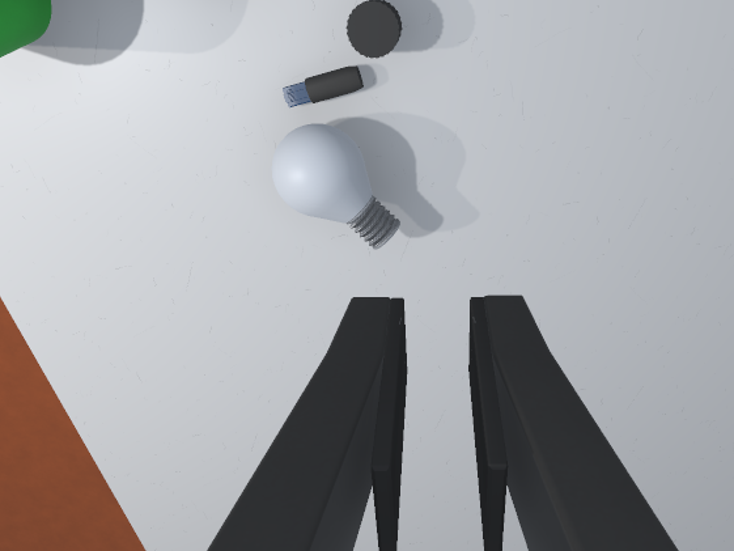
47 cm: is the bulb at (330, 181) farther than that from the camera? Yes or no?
no

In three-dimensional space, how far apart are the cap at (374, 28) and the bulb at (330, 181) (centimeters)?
about 8.7 cm

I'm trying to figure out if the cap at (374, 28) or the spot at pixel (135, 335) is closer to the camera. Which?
the cap at (374, 28)

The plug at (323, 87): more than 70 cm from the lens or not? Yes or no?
no

